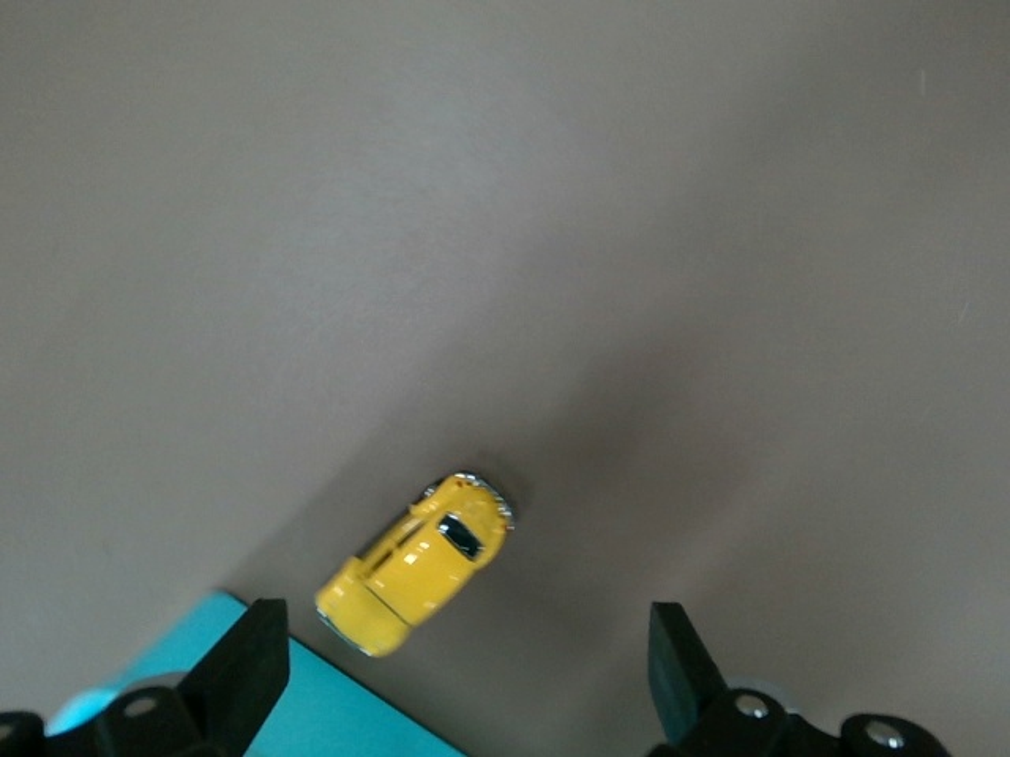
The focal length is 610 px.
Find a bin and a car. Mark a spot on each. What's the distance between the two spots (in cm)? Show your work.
Bin: pixel (316, 702), depth ≈ 27.9 cm
Car: pixel (414, 563), depth ≈ 26.7 cm
Gap across the image ≈ 8.3 cm
Depth gap = 27.9 − 26.7 = 1.2 cm
Straight-line distance = √(gap across the image² + depth gap²) = √(8.3² + 1.2²) = 8.4 cm
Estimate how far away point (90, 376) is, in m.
0.282
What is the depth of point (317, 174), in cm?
27.6
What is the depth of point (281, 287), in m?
0.282
